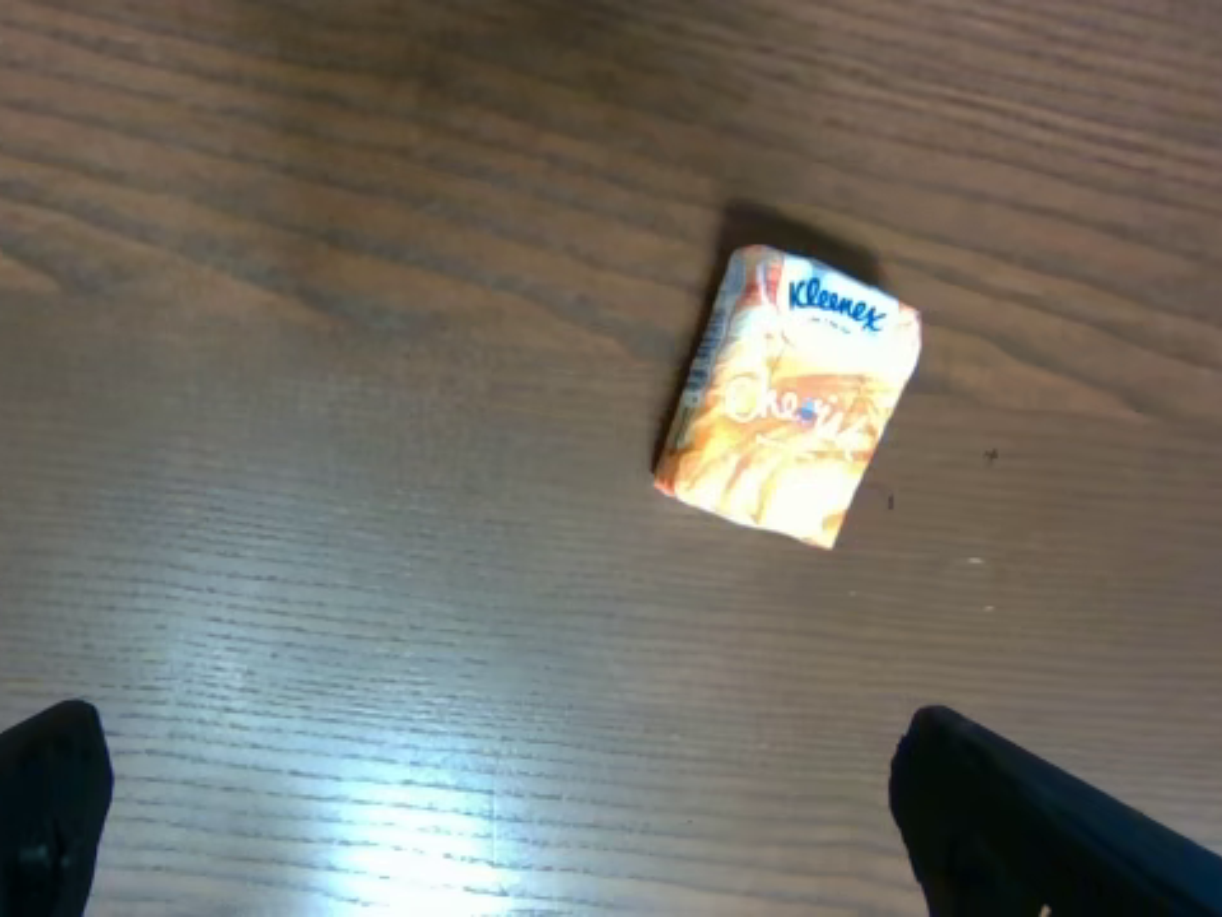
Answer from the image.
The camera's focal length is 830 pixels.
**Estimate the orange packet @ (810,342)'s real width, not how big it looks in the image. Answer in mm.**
56 mm

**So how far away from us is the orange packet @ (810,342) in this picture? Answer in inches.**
8.9 in

